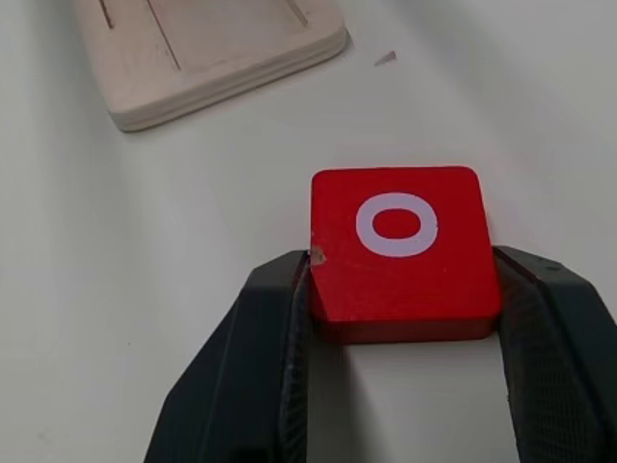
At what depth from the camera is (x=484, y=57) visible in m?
0.145

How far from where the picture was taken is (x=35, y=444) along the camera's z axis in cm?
11.0

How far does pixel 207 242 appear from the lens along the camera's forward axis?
12.7 centimetres

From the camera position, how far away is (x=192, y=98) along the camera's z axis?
0.461 feet

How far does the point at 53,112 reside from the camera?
156mm

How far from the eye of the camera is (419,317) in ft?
0.299

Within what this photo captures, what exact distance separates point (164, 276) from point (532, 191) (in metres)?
0.080

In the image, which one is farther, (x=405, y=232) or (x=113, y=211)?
(x=113, y=211)

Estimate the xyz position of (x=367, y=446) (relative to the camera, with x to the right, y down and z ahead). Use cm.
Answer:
(1.0, 3.6, 9.8)

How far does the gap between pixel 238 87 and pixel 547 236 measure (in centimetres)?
8.1

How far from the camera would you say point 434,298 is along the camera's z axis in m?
0.091

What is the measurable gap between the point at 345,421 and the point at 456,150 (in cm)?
6.5

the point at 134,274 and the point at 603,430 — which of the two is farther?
the point at 134,274

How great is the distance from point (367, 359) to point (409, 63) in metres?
0.080

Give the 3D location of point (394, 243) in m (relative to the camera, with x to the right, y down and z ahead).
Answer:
(0.015, 0.002, 0.098)

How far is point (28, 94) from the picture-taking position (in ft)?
0.526

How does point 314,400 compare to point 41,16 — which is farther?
point 41,16

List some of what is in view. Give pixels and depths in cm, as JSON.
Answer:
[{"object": "tray", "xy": [197, 46], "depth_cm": 14.7}]
